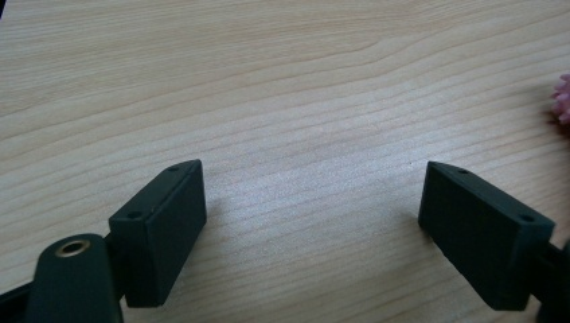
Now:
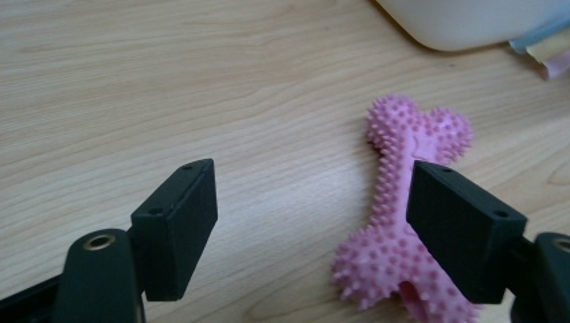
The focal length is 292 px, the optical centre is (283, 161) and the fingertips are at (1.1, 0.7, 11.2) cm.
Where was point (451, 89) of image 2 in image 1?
out of view
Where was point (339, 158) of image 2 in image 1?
[509, 142]
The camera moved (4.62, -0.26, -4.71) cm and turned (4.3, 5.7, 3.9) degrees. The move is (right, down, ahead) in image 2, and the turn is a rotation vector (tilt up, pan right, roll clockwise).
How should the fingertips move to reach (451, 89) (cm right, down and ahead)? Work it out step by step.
In image 1: out of view, so can't triangulate
Depth by eye ≈ 21.3 cm
Right of the camera = (x − centre x) × depth ÷ focal length = (451 − 283) × 21.3 ÷ 292 = 12.3 cm
Down from the camera = (y − centre y) × depth ÷ focal length = (89 − 161) × 21.3 ÷ 292 = -5.3 cm
Offset = (right, down, depth) − fingertips = (12.3, -5.3, 21.3) − (1.1, 0.7, 11.2) = (11.2, -6.0, 10.1) cm
Between the fingers? no
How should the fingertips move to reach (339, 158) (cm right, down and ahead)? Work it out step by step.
In image 1: (509, 142)
Lens distortion: small
With the camera's turn undone = (509, 142) rotated by (-4.3, -5.7, -3.9) degrees = (464, 151)
Shift in x = 464 − 339 = 125 px
Pixels from centre = 464 − 283 = 181 px
Depth = (focal length × move right − pixels from centre × move ahead) ÷ shift = (292 × 4.62 − 181 × (-4.71)) ÷ 125 = (1349.04 − (-852.51)) ÷ 125 = 2201.55 ÷ 125 = 17.6 cm
Right of the camera = (x − centre x) × depth ÷ focal length = (339 − 283) × 17.6 ÷ 292 = 3.4 cm
Down from the camera = (y − centre y) × depth ÷ focal length = (158 − 161) × 17.6 ÷ 292 = -0.2 cm
Offset = (right, down, depth) − fingertips = (3.4, -0.2, 17.6) − (1.1, 0.7, 11.2) = (2.3, -0.9, 6.4) cm
Between the fingers? no
